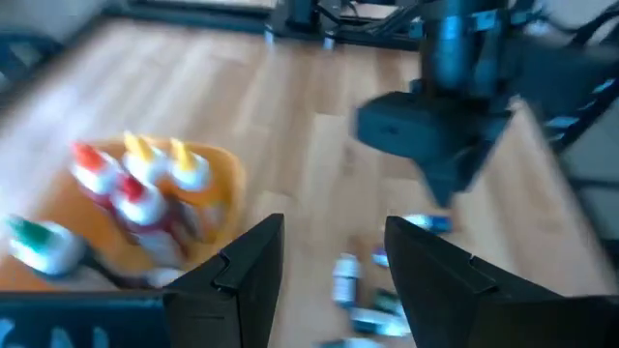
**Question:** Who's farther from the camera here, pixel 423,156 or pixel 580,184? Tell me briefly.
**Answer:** Pixel 580,184.

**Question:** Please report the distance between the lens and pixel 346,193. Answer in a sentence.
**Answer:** Its depth is about 35.7cm.

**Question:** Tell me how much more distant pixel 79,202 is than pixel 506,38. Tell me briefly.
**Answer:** Just about 7.5cm.

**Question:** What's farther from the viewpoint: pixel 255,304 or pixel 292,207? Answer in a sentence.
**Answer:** Pixel 292,207 is further.

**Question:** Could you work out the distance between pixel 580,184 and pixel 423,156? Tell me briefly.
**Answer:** About 33.5cm, straight-line.

